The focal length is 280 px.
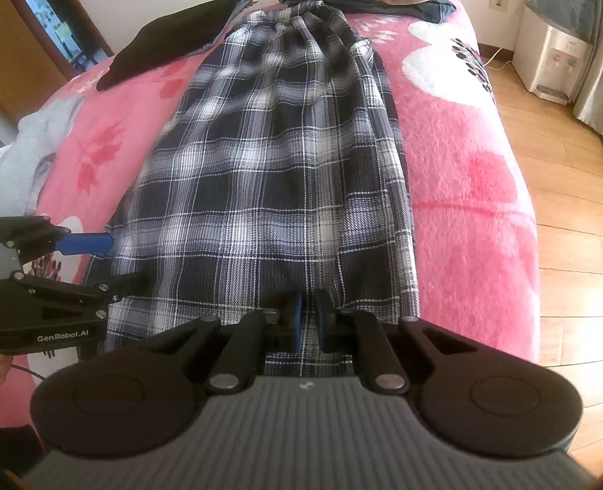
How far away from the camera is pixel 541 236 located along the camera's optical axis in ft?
2.101

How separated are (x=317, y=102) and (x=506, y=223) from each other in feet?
0.544

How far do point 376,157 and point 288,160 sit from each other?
0.215 ft

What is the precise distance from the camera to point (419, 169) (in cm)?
18.0

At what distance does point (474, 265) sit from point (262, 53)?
30.9cm

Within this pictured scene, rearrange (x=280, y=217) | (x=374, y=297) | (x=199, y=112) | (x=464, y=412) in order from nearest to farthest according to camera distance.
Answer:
(x=464, y=412) < (x=374, y=297) < (x=280, y=217) < (x=199, y=112)

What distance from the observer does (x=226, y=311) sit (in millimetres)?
155

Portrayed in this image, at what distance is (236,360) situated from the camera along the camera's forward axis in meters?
0.065

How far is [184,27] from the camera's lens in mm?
407

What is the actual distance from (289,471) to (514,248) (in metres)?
0.190

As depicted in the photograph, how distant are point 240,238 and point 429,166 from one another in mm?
138

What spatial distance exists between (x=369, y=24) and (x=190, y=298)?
0.355 meters

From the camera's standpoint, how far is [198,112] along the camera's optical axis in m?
0.242

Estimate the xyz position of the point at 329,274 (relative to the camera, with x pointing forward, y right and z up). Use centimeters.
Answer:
(15.3, 1.2, -2.0)

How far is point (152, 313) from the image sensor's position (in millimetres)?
162

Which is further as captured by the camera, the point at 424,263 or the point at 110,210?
the point at 110,210

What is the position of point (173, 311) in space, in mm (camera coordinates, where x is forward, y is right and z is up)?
(160, -85, -47)

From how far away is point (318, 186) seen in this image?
18.6cm

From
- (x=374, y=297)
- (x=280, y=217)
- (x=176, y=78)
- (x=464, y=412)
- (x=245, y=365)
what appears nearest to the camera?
(x=464, y=412)

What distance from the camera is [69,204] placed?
0.300 m

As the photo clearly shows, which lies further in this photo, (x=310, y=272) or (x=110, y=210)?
(x=110, y=210)

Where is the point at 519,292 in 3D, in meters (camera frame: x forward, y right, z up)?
(0.143, 0.138, -0.036)

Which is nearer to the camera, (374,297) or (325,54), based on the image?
(374,297)
